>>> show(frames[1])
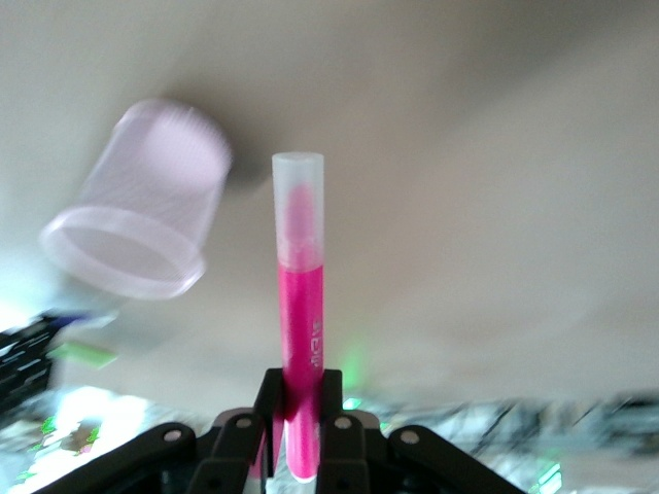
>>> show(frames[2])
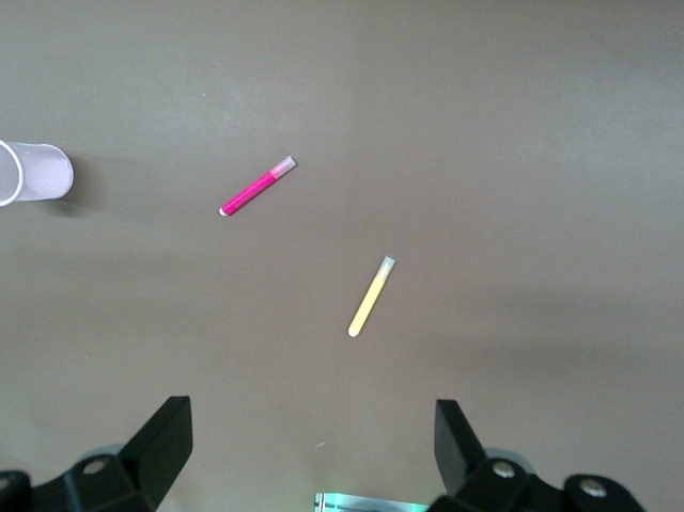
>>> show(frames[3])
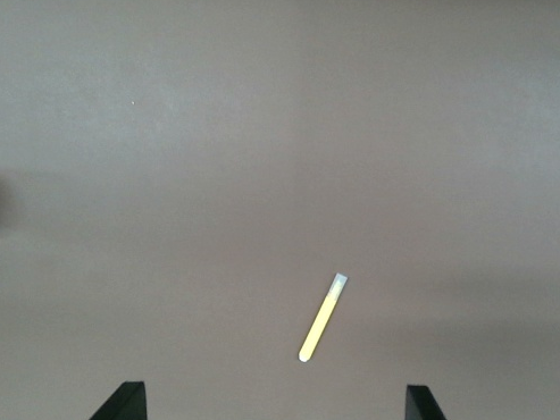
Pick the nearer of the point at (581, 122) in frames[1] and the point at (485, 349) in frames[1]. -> The point at (581, 122) in frames[1] is closer to the camera.
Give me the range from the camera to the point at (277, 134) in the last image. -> Maybe 23 in.
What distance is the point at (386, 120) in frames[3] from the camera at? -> That's 22 in.
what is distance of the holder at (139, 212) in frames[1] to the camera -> Looks like 8 in.
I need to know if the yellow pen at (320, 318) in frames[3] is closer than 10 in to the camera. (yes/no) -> No
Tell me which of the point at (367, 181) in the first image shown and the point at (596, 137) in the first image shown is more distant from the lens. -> The point at (367, 181) in the first image shown is the more distant one.
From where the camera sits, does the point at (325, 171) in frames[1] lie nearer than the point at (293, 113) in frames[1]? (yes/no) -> No
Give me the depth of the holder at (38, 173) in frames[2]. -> Roughly 22 in from the viewpoint.
